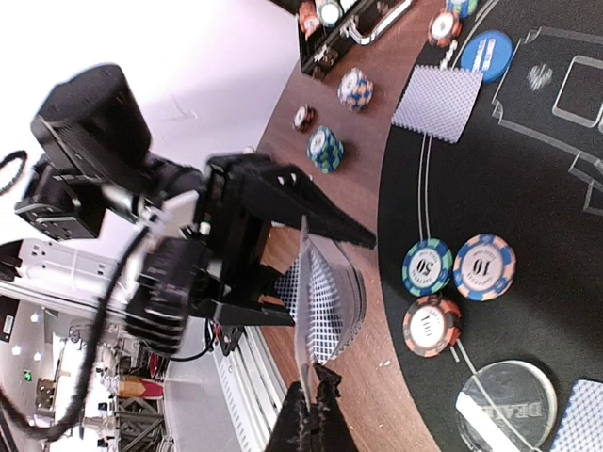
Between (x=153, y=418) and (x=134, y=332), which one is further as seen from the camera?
(x=153, y=418)

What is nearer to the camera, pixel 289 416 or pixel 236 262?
pixel 289 416

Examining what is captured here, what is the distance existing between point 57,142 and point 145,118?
45.2 cm

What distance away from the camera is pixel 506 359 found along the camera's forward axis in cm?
14.8

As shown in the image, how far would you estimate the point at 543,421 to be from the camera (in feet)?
0.368

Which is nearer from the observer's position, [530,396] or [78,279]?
[530,396]

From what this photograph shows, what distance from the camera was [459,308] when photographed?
186 mm

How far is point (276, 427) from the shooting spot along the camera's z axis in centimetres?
6.6

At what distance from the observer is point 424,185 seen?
9.36 inches

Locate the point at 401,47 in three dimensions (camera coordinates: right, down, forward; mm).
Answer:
(105, -192, 302)

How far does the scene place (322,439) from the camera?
0.061m

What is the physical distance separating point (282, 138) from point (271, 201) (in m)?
0.357

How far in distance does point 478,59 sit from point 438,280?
176 mm

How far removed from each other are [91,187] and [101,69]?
0.093m

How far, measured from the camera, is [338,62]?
41.2cm

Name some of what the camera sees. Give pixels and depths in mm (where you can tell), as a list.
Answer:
- clear dealer button (504,405)
- blue disc (485,55): 202 mm

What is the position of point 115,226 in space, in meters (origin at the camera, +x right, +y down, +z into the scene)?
(-0.406, 0.006, 0.600)

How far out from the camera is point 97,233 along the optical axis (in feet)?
0.709
